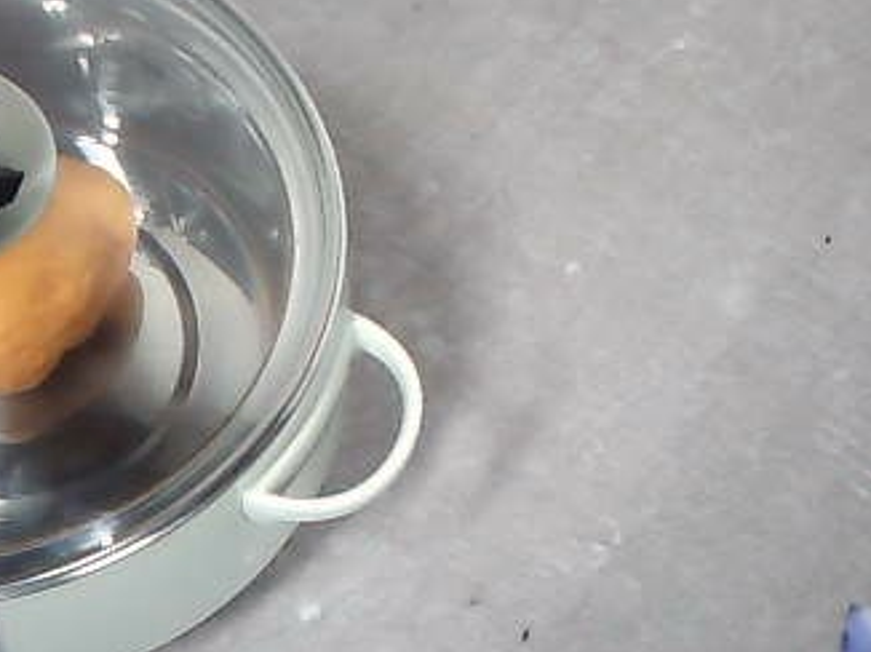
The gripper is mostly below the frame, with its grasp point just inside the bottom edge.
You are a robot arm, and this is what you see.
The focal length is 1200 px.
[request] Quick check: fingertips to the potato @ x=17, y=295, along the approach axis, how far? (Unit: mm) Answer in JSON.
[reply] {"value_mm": 272}
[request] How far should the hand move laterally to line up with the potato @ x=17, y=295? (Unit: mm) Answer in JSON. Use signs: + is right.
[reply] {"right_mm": -136}
